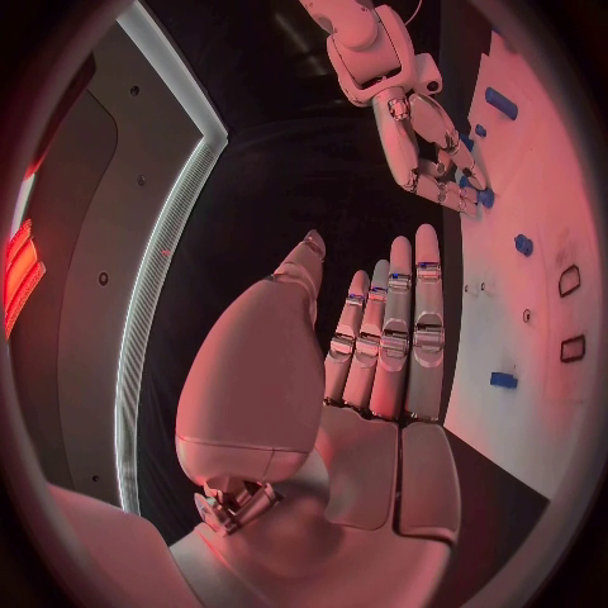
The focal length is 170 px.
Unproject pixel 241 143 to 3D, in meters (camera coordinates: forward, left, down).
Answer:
(1.049, 0.499, -0.998)

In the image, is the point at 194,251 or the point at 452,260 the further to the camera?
the point at 194,251

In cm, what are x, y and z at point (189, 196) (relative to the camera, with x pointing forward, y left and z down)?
(104.5, 89.6, -67.0)

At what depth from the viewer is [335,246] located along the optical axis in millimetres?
636

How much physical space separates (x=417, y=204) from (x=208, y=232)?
1.09 m

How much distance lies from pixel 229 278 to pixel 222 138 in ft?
3.93

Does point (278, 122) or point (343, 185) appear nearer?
point (343, 185)

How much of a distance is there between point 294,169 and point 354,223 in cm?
42.7

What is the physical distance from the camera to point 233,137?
44.63 inches

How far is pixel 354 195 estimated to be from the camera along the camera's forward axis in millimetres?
651

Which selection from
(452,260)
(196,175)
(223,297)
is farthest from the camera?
(196,175)

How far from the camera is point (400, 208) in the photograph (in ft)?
1.89

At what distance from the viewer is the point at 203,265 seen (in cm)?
86.2

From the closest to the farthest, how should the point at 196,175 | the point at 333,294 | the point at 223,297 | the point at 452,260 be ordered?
the point at 452,260 → the point at 333,294 → the point at 223,297 → the point at 196,175

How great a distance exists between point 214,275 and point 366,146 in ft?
3.02

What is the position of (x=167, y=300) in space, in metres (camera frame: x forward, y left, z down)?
(0.931, 0.921, -0.027)

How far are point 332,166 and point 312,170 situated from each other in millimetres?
101

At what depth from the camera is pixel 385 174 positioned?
24.36 inches

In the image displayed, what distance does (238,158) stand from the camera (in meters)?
1.00

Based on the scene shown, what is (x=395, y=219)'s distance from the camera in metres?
0.57

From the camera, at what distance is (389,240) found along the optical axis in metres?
0.57

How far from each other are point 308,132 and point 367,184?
0.50 metres

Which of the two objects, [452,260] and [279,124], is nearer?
[452,260]
